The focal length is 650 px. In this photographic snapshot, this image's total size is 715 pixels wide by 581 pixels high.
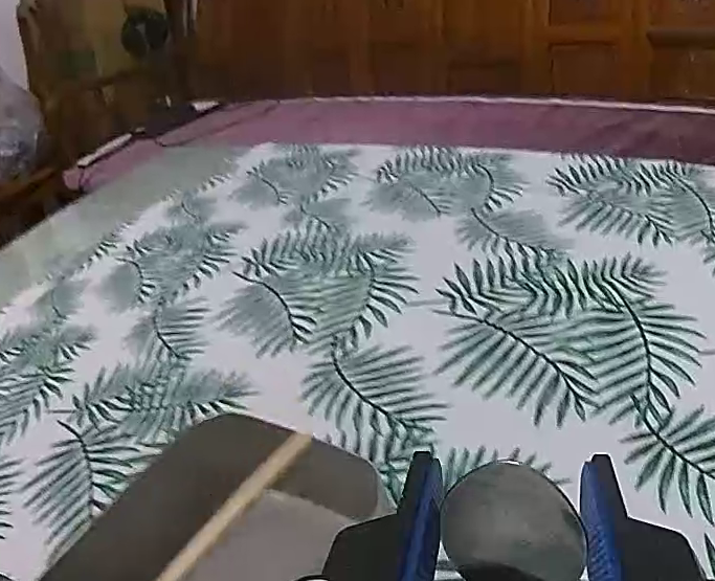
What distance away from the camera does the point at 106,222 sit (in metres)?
0.835

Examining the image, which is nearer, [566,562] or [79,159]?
[566,562]

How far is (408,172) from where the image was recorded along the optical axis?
2.332 feet

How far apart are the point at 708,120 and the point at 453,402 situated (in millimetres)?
902

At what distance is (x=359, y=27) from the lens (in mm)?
1572

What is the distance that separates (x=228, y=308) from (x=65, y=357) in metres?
0.163

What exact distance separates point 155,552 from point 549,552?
0.247 meters

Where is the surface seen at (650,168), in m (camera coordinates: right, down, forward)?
(0.289, -0.127, 0.591)

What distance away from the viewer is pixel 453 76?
142.5 centimetres

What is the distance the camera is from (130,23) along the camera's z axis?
6.059 ft

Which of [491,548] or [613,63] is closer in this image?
[491,548]

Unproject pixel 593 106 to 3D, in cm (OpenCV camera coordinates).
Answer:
(44.4, -36.5, 116.0)

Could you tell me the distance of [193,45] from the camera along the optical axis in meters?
2.024

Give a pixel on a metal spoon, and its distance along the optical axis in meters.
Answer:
(510, 543), 0.113 meters

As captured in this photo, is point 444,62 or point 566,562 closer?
point 566,562

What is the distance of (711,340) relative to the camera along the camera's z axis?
350mm

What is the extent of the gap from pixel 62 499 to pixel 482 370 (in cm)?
28.5

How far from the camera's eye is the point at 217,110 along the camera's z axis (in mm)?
1876
